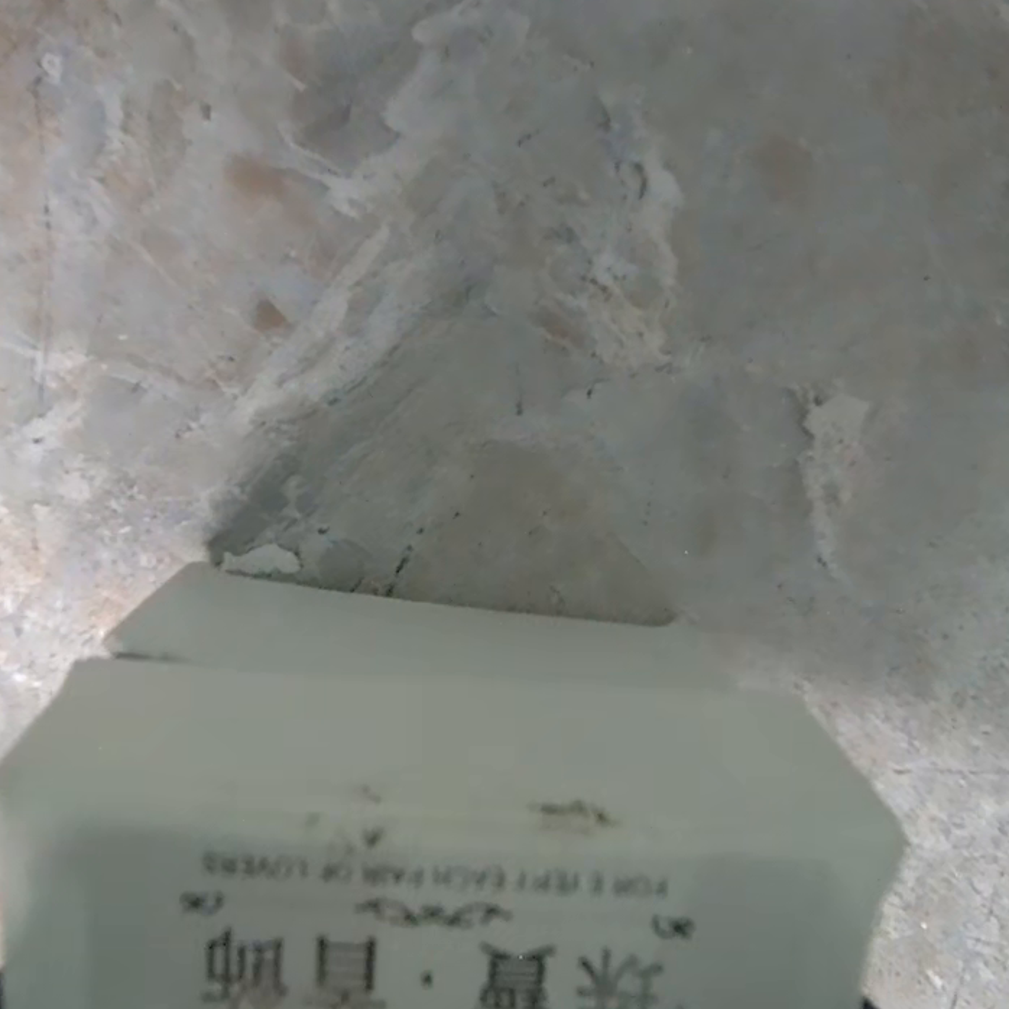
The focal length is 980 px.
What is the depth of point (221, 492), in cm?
14.4
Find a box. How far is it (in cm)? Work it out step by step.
Pixel: (438, 888)
Edges: (4, 957), (866, 951)
Apparent span = √((866 − 4)² + (957 − 951)²) = 862 px
Actual span ≈ 7.3 cm
Distance = focal length × actual span ÷ apparent span = 980 × 7.3 ÷ 862 = 8.3 cm
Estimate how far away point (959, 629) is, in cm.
14.0
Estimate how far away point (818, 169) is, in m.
0.132
